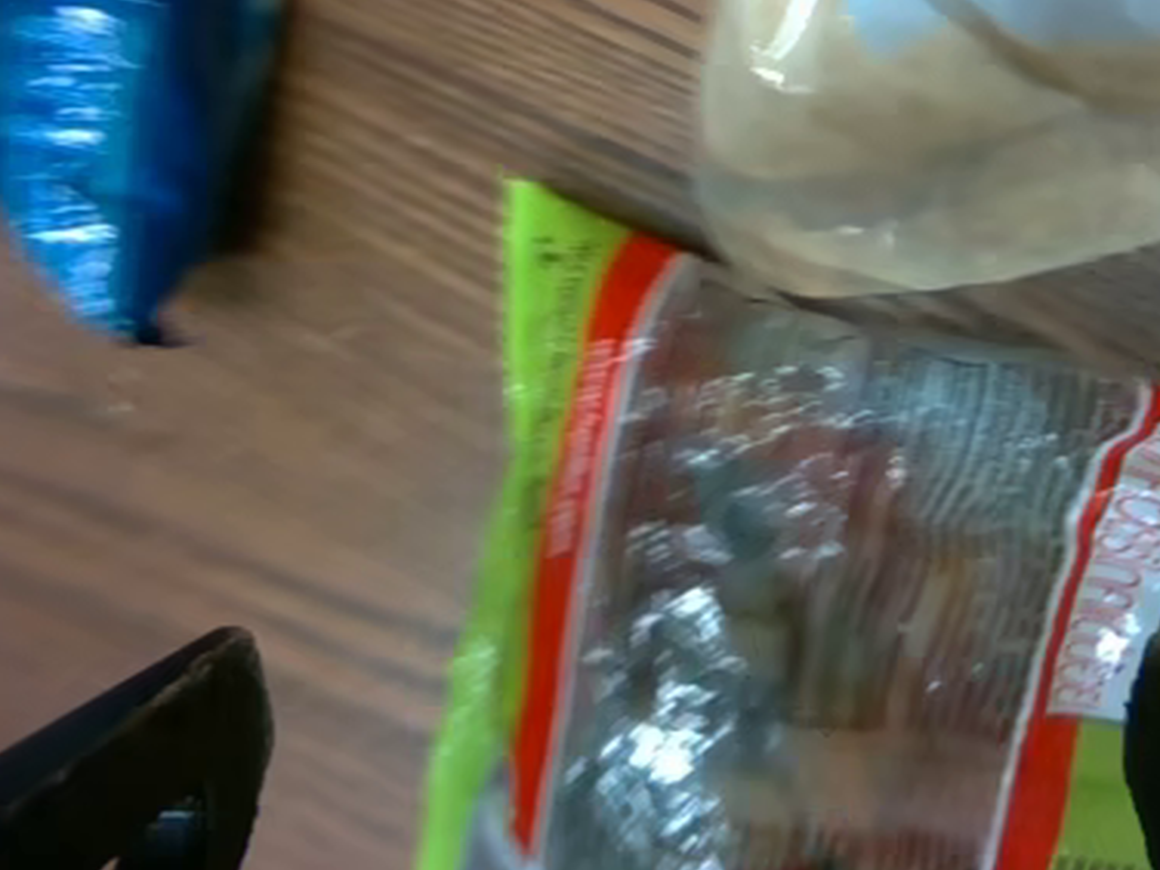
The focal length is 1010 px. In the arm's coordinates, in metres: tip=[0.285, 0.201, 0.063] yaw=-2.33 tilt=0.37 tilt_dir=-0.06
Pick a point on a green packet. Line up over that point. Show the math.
Green packet: pixel (856, 535)
Going straight down, the gripper lands at: (791, 486)
Error right in the image: about 0.010 m
Error up in the image: about -0.008 m
Image right, in the arm's axes = (cos(yaw), sin(yaw)) = (cos(-2.33), sin(-2.33)) = (-0.688, -0.725)
Image up, in the arm's axes = (-sin(yaw), cos(yaw)) = (0.725, -0.688)
Move = error right * image right + error up * image up = 0.010 * (-0.688, -0.725) + (-0.008) * (0.725, -0.688) = (-0.013, -0.002) m
New position = tip + move = (0.285, 0.201) + (-0.013, -0.002) = (0.272, 0.199) m
Distance to move = sqrt((-0.013)^2 + (-0.002)^2) = 0.013 m
Lined up to begin with (within 0.02 m)? 0.013 < 0.02, so yes
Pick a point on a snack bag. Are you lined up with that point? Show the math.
Snack bag: pixel (1127, 1)
Going straight down, the gripper lands at: (791, 486)
Error right in the image: about 0.039 m
Error up in the image: about 0.066 m
Image right, in the arm's axes = (cos(yaw), sin(yaw)) = (cos(-2.33), sin(-2.33)) = (-0.688, -0.725)
Image up, in the arm's axes = (-sin(yaw), cos(yaw)) = (0.725, -0.688)
Move = error right * image right + error up * image up = 0.039 * (-0.688, -0.725) + 0.066 * (0.725, -0.688) = (0.021, -0.074) m
New position = tip + move = (0.285, 0.201) + (0.021, -0.074) = (0.306, 0.127) m
Distance to move = sqrt(0.021^2 + (-0.074)^2) = 0.077 m
Lined up (within 0.02 m)? 0.077 >= 0.02, so no
